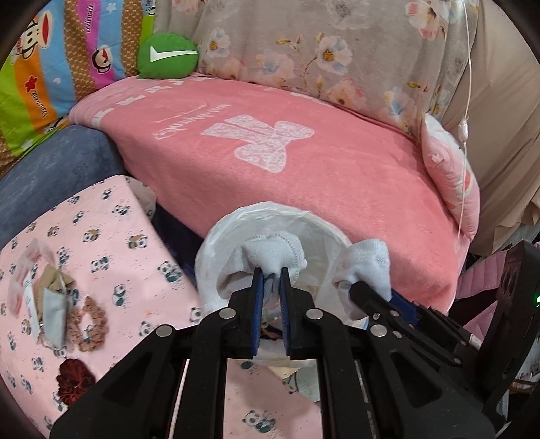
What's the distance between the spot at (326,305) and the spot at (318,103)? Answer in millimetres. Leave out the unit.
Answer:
775
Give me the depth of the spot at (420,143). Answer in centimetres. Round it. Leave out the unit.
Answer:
69
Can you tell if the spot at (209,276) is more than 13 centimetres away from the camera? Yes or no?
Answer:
Yes
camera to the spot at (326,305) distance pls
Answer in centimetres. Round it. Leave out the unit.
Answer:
35
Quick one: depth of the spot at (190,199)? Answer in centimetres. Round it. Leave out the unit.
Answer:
47
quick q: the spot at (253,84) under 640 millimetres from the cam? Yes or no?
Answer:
No
